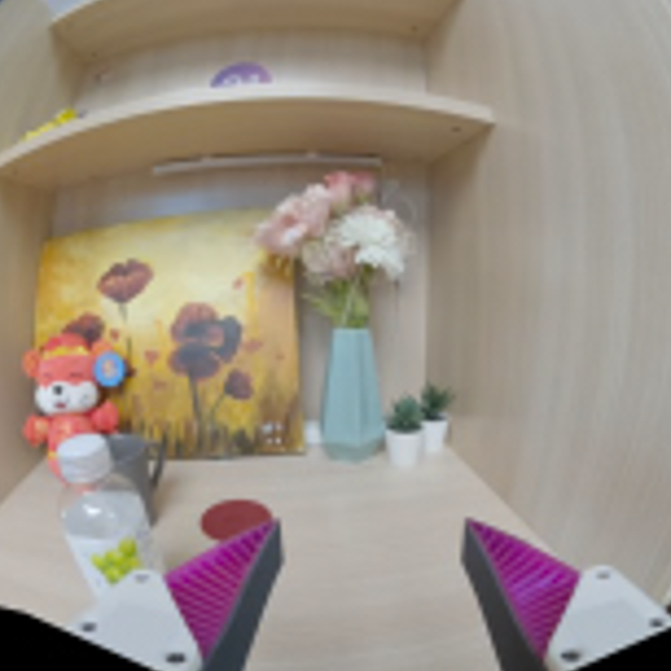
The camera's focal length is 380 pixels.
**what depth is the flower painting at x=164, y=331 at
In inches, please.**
22.5in

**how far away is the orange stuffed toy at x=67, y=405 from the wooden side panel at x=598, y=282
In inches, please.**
25.9in

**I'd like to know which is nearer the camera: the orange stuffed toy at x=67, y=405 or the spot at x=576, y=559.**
The spot at x=576, y=559

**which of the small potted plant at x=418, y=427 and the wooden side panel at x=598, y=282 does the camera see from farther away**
The small potted plant

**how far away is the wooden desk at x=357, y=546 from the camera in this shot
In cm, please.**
36.7cm

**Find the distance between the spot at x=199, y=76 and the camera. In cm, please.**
58.7cm

